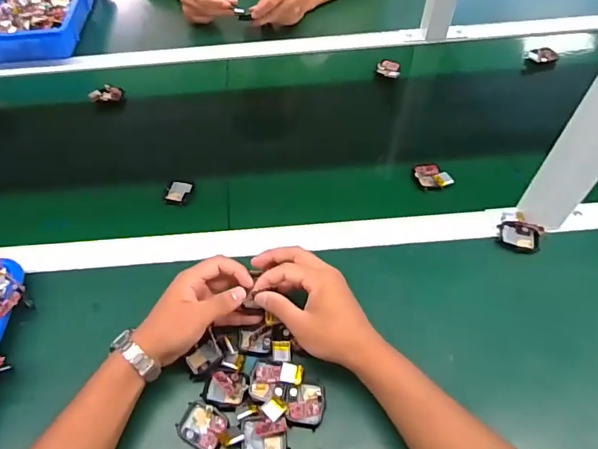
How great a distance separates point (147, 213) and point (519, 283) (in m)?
0.59

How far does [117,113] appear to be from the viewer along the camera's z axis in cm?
73.7

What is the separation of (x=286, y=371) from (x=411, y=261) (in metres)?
0.21

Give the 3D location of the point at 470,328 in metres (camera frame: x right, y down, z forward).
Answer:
(0.185, 0.114, 0.518)

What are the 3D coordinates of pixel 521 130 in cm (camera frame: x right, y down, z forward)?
(40.8, -17.6, 87.7)

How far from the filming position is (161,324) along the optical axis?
1.402 ft

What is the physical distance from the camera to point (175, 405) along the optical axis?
44.5cm

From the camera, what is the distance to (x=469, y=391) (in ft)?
1.58

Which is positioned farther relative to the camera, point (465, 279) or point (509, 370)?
point (465, 279)

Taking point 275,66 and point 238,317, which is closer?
point 238,317

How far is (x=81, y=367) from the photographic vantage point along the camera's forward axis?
492 mm

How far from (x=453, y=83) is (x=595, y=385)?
0.60m

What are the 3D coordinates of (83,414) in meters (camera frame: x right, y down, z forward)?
(-0.193, 0.170, 0.394)

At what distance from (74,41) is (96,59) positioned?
47mm

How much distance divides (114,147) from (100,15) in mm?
374

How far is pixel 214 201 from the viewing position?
2.000 feet

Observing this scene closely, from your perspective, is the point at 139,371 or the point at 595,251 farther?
the point at 595,251

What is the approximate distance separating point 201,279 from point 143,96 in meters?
0.45

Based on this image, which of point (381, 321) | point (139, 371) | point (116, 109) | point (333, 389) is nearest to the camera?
point (139, 371)

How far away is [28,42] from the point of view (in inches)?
29.97

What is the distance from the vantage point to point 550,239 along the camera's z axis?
1.863 ft

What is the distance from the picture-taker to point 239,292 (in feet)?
1.48

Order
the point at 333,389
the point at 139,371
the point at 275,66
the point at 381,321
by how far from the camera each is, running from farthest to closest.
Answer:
the point at 275,66, the point at 381,321, the point at 333,389, the point at 139,371
